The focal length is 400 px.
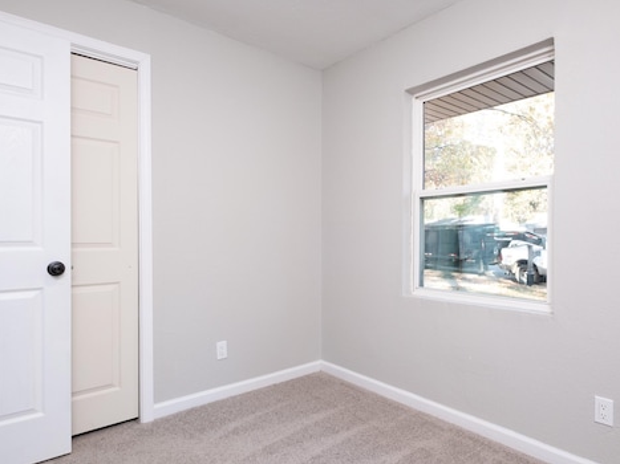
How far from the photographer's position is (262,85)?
121 inches

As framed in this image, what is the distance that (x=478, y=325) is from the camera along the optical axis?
226cm

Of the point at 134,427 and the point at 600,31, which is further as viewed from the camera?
the point at 134,427

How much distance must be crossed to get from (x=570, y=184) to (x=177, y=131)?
7.67ft

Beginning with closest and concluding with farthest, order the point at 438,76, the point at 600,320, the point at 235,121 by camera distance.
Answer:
the point at 600,320 < the point at 438,76 < the point at 235,121

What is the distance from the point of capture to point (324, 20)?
8.64ft

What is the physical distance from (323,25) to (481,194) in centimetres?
154

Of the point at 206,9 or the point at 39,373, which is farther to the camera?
the point at 206,9

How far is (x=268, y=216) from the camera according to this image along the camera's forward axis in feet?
10.2

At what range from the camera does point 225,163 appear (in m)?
2.89

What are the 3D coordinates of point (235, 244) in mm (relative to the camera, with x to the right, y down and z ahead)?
(-537, 94, 2942)

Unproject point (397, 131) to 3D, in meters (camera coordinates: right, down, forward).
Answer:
(0.62, -0.71, 2.76)

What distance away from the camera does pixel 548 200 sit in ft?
6.64

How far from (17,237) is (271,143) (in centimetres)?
173

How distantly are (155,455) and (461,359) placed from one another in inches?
70.4

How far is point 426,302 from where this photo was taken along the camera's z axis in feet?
8.42

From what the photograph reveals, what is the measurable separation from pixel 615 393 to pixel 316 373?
2.15 meters

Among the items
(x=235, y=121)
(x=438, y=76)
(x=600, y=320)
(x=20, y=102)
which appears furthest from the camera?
(x=235, y=121)

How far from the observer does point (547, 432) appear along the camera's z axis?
1935 mm

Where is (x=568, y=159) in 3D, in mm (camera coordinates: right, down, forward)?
(1288, -359, 1891)

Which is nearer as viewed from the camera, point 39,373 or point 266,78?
point 39,373

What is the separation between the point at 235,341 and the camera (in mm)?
2925

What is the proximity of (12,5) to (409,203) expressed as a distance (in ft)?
8.14
